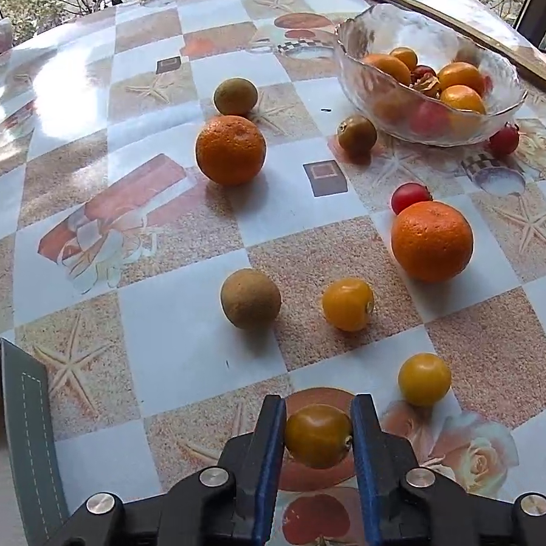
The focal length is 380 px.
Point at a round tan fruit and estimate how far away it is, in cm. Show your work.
Position in the image: (248, 295)
Opposite edges: (243, 268), (257, 327)
Apparent span = √((257 - 243)² + (327 - 268)²) = 61 px
True span ≈ 2.4 cm
Distance = focal length · true span / apparent span = 380 · 2.4 / 61 = 15.0 cm
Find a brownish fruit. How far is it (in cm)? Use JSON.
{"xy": [320, 430], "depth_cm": 11.1}
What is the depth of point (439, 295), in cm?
17.5
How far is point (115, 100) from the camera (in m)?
0.21
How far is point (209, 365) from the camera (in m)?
0.15
